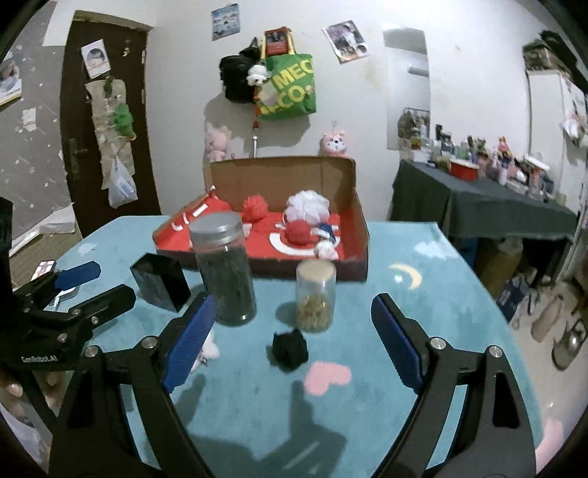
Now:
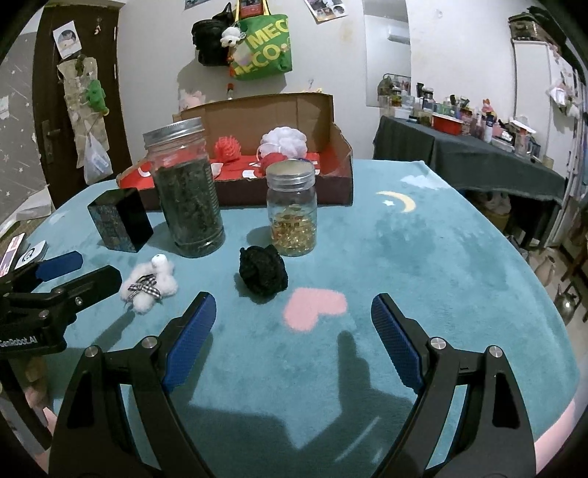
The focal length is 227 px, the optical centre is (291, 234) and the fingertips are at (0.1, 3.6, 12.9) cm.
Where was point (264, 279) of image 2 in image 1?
[292, 359]
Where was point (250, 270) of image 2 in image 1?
[281, 351]
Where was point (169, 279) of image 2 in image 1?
[213, 347]
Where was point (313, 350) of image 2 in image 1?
[324, 409]
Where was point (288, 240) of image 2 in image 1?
[310, 322]
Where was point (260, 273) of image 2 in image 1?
[289, 354]
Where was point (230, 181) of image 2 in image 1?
[262, 259]
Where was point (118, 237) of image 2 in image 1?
[160, 298]
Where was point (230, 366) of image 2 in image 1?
[264, 417]
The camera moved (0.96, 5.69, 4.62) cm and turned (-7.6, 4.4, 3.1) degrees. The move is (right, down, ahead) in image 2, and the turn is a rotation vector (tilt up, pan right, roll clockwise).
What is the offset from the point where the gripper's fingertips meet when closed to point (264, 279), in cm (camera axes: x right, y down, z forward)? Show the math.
Match in image 1: (292, 359)
Lens distortion: too large to triangulate
Estimated depth ≈ 14.9 cm
Right of the camera = (x - centre x) · depth / focal length = (264 - 291) · 14.9 / 227 = -1.8 cm
Down from the camera = (y - centre y) · depth / focal length = (279 - 234) · 14.9 / 227 = 3.0 cm
Offset = (right, down, depth) - fingertips = (-1.8, 3.0, 14.9) - (0.1, 3.6, 12.9) = (-1.9, -0.6, 2.0) cm
If I closed now, would that point be between the fingertips? no
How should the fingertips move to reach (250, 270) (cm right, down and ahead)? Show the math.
Match in image 1: (281, 351)
Lens distortion: too large to triangulate
Estimated depth ≈ 15.3 cm
Right of the camera = (x - centre x) · depth / focal length = (250 - 291) · 15.3 / 227 = -2.8 cm
Down from the camera = (y - centre y) · depth / focal length = (270 - 234) · 15.3 / 227 = 2.4 cm
Offset = (right, down, depth) - fingertips = (-2.8, 2.4, 15.3) - (0.1, 3.6, 12.9) = (-2.9, -1.2, 2.4) cm
If I closed now, would that point be between the fingertips? no
